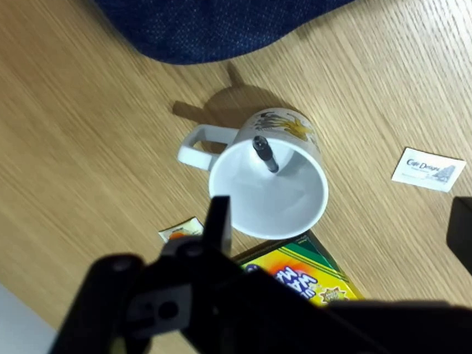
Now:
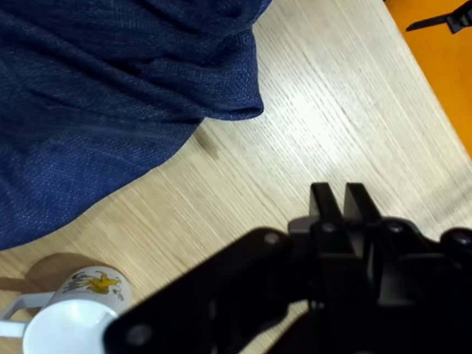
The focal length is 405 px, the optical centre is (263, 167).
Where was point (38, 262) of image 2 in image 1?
[221, 92]
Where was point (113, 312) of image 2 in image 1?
[316, 164]
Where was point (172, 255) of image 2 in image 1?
[377, 113]
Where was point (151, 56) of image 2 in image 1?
out of view
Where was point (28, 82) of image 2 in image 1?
out of view
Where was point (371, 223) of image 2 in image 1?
on the gripper
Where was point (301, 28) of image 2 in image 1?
out of view
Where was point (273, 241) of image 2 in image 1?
on the gripper
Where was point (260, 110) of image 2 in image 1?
out of view
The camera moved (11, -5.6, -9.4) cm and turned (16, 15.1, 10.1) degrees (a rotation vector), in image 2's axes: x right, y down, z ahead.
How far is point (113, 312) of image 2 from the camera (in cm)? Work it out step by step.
Same point in image 1: (316, 164)
Lens distortion: small
With the camera's turn undone = (316, 164) rotated by (-16, -15.1, -10.1) degrees = (217, 280)
Disparity in x = 217 - 113 = 104 px
Pixels from centre = 217 - 263 = -46 px
Depth = (focal length · move right - pixels from centre · move ahead) / disparity = (405 · 11 - (-46) · (-9.4)) / 104 = (4455 - 432.4) / 104 = 4022.6 / 104 = 38.7 cm
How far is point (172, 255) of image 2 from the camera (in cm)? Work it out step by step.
Same point in image 1: (377, 113)
Lens distortion: small
With the camera's turn undone = (377, 113) rotated by (-16, -15.1, -10.1) degrees = (266, 218)
Disparity in x = 266 - 172 = 94 px
Pixels from centre = 266 - 263 = 3 px
Depth = (focal length · move right - pixels from centre · move ahead) / disparity = (405 · 11 - 3 · (-9.4)) / 94 = (4455 - (-28.2)) / 94 = 4483.2 / 94 = 47.7 cm
